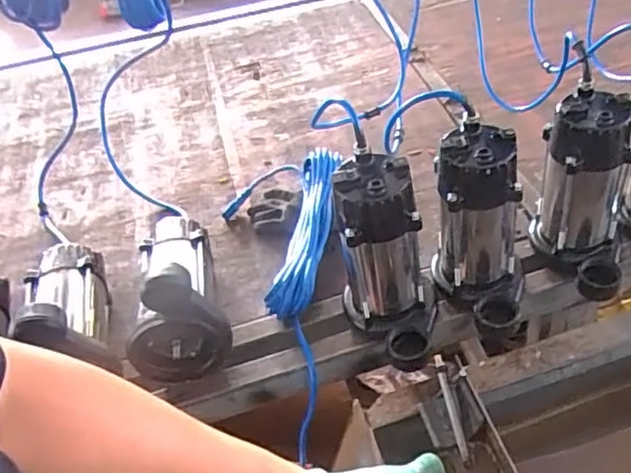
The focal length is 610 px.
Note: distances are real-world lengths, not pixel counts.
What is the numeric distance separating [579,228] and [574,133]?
14.6 centimetres

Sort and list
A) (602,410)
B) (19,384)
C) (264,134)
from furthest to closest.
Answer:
(264,134) > (602,410) > (19,384)

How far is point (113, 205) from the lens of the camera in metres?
1.078

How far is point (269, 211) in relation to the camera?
38.47 inches

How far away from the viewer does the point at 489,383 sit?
0.697m

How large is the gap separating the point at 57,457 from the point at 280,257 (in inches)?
20.75

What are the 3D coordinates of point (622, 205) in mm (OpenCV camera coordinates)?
(419, -43, 789)

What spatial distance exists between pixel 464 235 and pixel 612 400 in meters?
0.305

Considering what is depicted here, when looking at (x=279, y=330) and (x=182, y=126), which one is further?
(x=182, y=126)

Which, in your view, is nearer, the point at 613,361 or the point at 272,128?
the point at 613,361

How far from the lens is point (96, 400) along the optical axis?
0.419 metres

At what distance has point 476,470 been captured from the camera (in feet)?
2.043

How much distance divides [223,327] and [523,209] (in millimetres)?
474

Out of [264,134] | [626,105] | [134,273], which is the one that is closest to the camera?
[626,105]

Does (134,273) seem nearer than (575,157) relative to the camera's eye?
No

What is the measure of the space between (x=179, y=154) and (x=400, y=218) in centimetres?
63.5

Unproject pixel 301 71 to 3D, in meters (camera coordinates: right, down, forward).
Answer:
(-0.024, -0.349, 1.309)

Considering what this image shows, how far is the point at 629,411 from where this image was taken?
0.792 m

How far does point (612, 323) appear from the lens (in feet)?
2.313

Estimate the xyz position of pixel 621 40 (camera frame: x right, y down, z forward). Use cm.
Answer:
(59.0, -37.9, 112.1)

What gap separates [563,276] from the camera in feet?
2.544

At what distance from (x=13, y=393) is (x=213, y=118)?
897 millimetres

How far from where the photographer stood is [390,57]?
4.132ft
